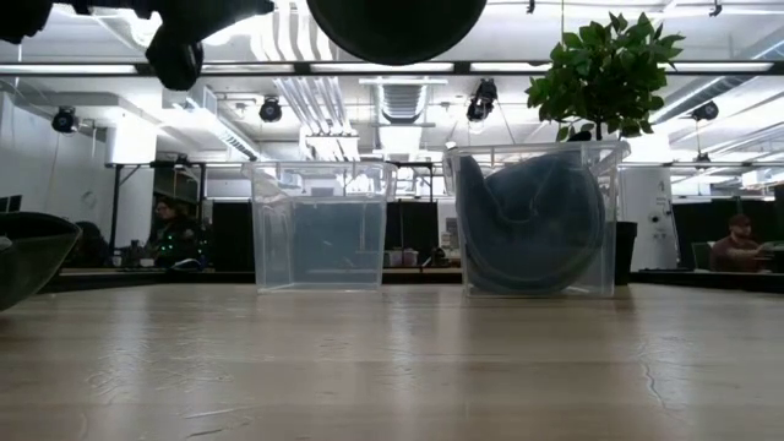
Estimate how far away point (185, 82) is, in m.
0.371
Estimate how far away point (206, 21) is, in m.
0.335
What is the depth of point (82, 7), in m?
0.308
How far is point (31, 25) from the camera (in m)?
0.351
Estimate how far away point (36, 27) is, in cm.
35.4
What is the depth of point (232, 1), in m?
0.347
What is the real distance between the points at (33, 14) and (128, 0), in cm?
11.4
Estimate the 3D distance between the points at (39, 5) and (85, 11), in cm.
8.3
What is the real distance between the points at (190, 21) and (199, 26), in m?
0.007
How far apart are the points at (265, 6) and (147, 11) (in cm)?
9.2
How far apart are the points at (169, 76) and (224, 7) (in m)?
0.082
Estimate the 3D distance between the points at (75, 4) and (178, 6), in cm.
7.1
